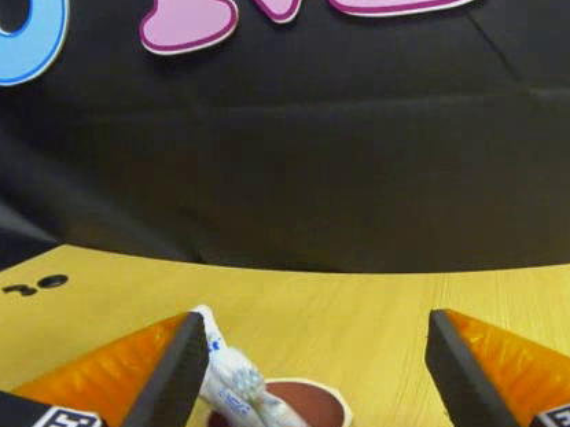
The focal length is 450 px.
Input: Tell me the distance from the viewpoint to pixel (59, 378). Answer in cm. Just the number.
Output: 10.3
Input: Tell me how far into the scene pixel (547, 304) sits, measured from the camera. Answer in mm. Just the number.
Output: 357
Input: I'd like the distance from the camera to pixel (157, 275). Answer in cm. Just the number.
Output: 61.0
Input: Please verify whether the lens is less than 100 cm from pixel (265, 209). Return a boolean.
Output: true
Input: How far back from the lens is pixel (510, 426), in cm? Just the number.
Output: 8.1
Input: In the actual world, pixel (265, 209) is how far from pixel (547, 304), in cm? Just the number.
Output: 32.4
